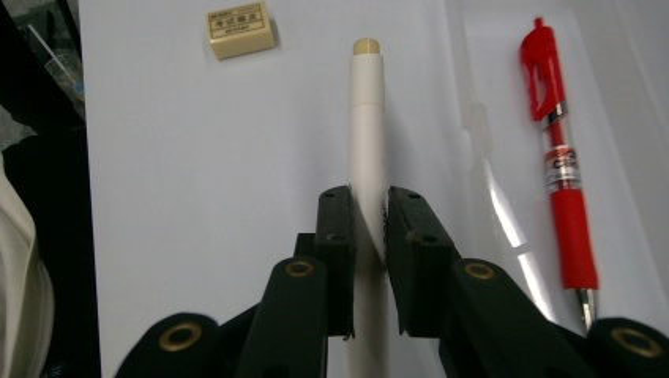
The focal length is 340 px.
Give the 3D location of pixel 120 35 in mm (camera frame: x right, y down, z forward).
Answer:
(-122, -88, 195)

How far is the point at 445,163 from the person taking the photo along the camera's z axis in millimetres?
156

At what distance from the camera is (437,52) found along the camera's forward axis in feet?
0.58

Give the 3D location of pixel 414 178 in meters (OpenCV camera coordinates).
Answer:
(0.036, -0.004, 0.154)

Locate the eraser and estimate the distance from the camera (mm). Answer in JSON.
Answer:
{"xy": [242, 29], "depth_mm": 174}

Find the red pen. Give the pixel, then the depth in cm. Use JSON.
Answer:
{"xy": [559, 172], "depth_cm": 14.1}

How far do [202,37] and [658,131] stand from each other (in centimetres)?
23.2

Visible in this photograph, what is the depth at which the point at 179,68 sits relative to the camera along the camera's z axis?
18.4 centimetres

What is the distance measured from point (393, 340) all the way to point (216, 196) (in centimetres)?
9.7

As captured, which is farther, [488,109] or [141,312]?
[488,109]

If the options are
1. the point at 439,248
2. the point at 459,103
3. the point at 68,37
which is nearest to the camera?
the point at 439,248

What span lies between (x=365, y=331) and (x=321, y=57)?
143 mm

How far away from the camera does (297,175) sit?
0.16 metres

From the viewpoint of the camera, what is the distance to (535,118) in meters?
0.15

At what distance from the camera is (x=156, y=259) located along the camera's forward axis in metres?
0.15

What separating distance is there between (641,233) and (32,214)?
0.37 metres

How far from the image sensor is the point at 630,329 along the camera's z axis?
2.12 inches

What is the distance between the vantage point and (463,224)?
14.5cm

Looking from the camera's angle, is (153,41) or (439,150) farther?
(153,41)

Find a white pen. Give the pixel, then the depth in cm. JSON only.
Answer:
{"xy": [368, 142], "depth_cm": 9.3}
